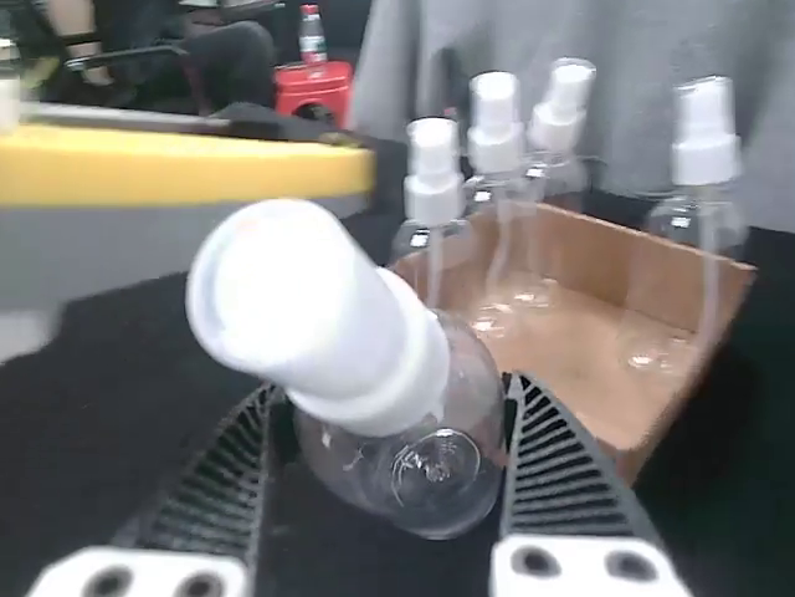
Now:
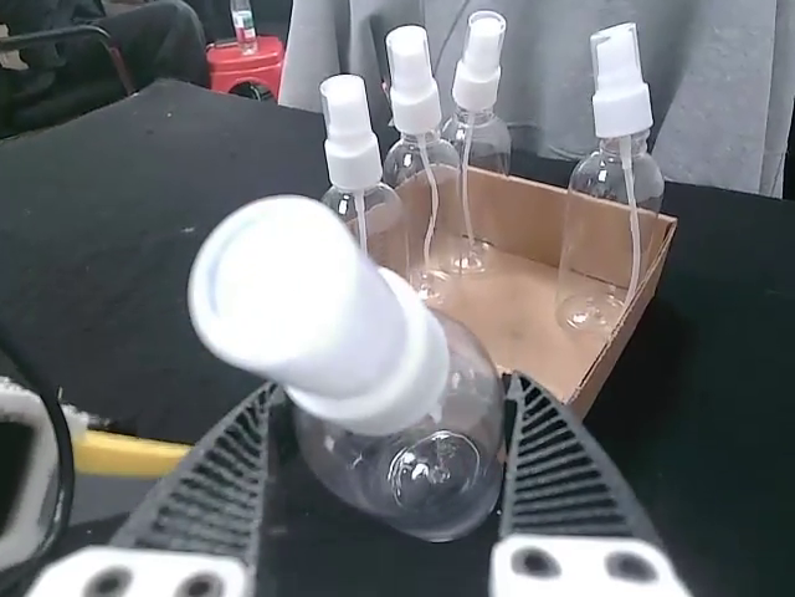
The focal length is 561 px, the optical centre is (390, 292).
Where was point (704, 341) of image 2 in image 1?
[776, 394]
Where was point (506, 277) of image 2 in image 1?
[570, 314]
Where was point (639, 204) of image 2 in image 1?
[717, 251]
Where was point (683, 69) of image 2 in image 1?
[759, 111]
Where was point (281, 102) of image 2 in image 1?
[348, 127]
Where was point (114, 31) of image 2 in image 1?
[193, 52]
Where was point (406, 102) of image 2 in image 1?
[488, 143]
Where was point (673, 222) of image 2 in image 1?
[752, 270]
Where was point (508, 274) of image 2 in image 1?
[572, 311]
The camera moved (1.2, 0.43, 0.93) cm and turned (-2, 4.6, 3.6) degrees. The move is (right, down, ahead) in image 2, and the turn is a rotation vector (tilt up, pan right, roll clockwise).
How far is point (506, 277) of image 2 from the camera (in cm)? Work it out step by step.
In image 1: (570, 314)
Lens distortion: small
Without the rotation = (570, 314) rotated by (2, -4.6, -3.6) degrees = (522, 284)
Shift in x = 522 - 506 = 16 px
Pixels from centre = 522 - 390 = 132 px
Depth = (focal length * move right - pixels from centre * move ahead) / shift = (561 * 1.2 - 132 * 0.93) / 16 = (673.2 - 122.76) / 16 = 550.44 / 16 = 34.4 cm
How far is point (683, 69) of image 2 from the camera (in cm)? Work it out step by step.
In image 1: (759, 111)
Lens distortion: small
Without the rotation = (759, 111) rotated by (2, -4.6, -3.6) degrees = (690, 77)
Shift in y = 77 - 69 = 8 px, too small to triangulate
Estimated depth ≈ 52.8 cm
